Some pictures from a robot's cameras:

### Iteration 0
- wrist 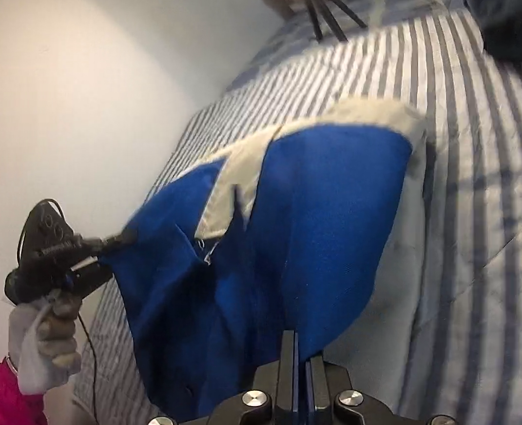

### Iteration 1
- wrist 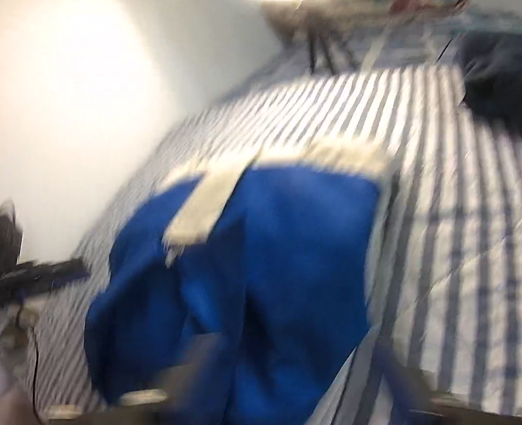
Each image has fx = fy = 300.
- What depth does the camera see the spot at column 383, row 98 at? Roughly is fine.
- About 0.43 metres.
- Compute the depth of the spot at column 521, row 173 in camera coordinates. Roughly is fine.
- About 0.21 metres.
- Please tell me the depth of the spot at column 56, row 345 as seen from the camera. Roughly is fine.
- About 0.36 metres.
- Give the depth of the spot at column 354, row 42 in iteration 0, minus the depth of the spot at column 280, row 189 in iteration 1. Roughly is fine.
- 0.23 metres.
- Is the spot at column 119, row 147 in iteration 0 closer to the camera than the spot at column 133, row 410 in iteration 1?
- No.
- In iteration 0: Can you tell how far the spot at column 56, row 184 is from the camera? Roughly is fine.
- About 0.61 metres.
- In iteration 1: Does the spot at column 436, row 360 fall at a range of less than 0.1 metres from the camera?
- No.
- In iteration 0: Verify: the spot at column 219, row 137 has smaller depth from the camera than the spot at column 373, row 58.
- No.
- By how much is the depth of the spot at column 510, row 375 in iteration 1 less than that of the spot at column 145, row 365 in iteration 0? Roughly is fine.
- 0.15 metres.
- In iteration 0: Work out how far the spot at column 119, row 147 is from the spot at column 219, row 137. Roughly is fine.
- About 0.33 metres.
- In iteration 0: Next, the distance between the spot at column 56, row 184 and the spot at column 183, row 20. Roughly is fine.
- About 0.68 metres.
